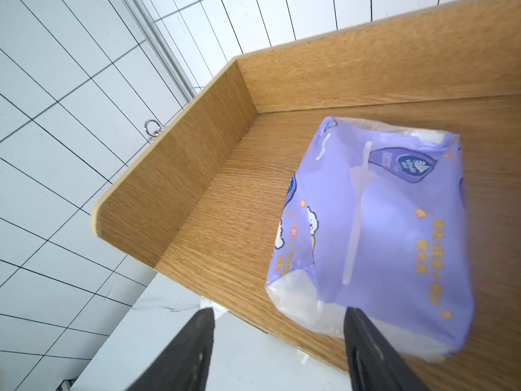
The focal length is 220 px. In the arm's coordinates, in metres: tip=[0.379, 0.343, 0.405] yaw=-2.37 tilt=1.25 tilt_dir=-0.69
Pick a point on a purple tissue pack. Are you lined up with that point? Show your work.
Purple tissue pack: at (398, 219)
Spot straight below the gripper: (313, 352)
Error right in the picture ≈ 0.062 m
Error up in the picture ≈ 0.041 m
Picture right, in the arm's axes = (cos(yaw), sin(yaw)) = (cos(-2.37), sin(-2.37)) = (-0.717, -0.697)
Picture up, in the arm's axes = (-sin(yaw), cos(yaw)) = (0.697, -0.717)
Move = error right × picture right + error up × picture up = 0.062 × (-0.717, -0.697) + 0.041 × (0.697, -0.717) = (-0.016, -0.073) m
Goal = tip + move = (0.379, 0.343) + (-0.016, -0.073) = (0.363, 0.270) m
Distance to move = √((-0.016)² + (-0.073)²) = 0.075 m
Lined up (within 0.02 m)? 0.075 ≥ 0.02, so no
